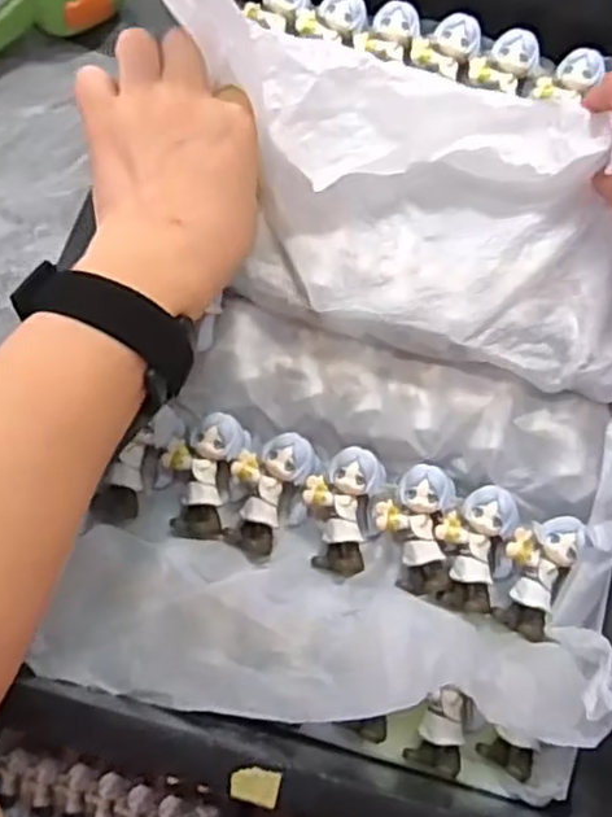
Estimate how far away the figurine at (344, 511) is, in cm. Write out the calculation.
Edges: (355, 445), (324, 572)
True size ≈ 6.7 cm
Apparent size = √((355 − 324)² + (572 − 445)²) = 131 px
Focal length ≈ 800 px
Distance from the camera = focal length × true size / apparent size = 800 × 6.7 / 131 = 40.9 cm
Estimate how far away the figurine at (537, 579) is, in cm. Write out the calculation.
Edges: (567, 516), (517, 634)
True size ≈ 6.4 cm
Apparent size = √((567 − 517)² + (634 − 516)²) = 128 px
Distance from the camera = focal length × true size / apparent size = 800 × 6.4 / 128 = 40.0 cm
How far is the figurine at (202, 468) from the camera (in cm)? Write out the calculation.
Edges: (217, 412), (183, 537)
True size ≈ 6.7 cm
Apparent size = √((217 − 183)² + (537 − 412)²) = 130 px
Distance from the camera = focal length × true size / apparent size = 800 × 6.7 / 130 = 41.2 cm
